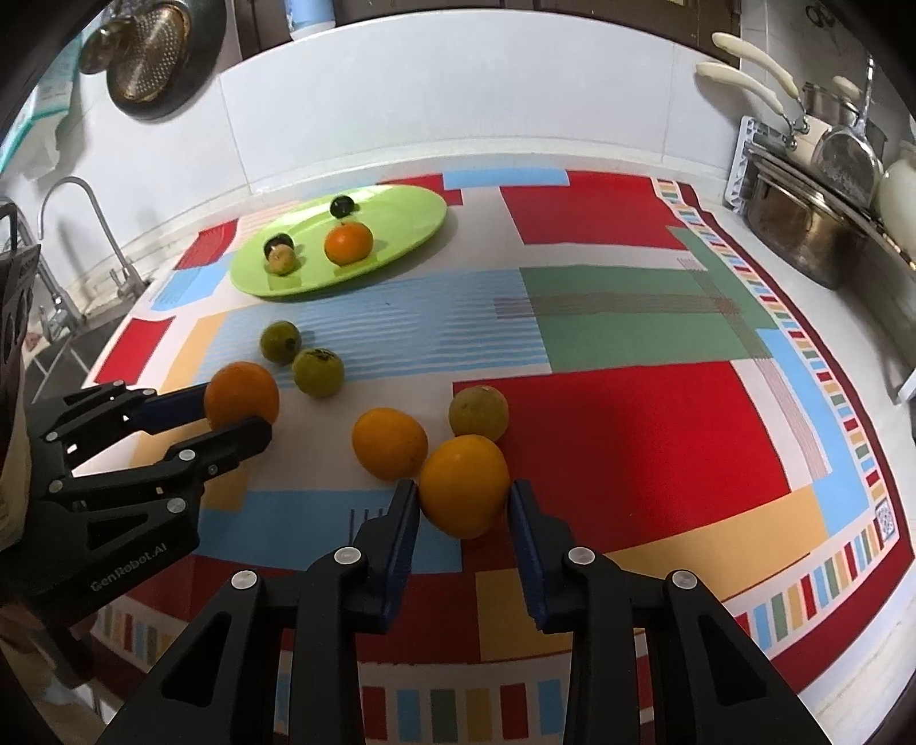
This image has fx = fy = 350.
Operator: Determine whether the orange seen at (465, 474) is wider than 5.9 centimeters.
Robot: No
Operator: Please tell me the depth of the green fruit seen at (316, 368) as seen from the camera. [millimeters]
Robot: Roughly 174 millimeters
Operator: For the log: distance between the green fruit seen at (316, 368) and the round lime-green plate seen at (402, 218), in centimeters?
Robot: Roughly 21 centimeters
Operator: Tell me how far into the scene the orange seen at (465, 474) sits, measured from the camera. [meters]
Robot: Roughly 0.11 meters
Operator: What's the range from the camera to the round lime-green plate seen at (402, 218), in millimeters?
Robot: Roughly 313 millimeters
